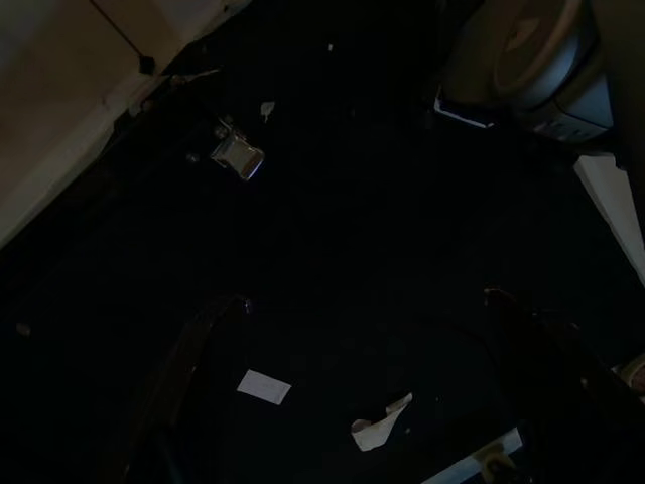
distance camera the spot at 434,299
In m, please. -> 0.556 metres
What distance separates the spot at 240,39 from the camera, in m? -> 0.408 metres
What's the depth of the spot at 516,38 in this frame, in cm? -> 25.1 centimetres
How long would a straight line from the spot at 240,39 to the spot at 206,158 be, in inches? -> 4.8 inches
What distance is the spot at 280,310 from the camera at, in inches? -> 19.9 inches
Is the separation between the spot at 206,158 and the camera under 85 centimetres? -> yep
